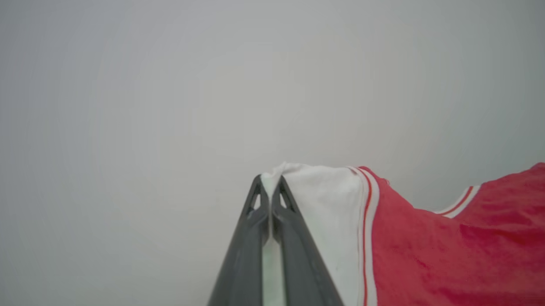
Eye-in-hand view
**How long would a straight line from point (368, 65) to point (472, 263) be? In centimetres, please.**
31.6

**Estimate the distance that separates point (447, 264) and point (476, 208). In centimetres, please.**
8.5

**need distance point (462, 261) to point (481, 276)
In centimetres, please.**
2.4

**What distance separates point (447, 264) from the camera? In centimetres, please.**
22.2

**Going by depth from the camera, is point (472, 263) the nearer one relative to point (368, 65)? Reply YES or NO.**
YES.

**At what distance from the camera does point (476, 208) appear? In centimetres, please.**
25.2

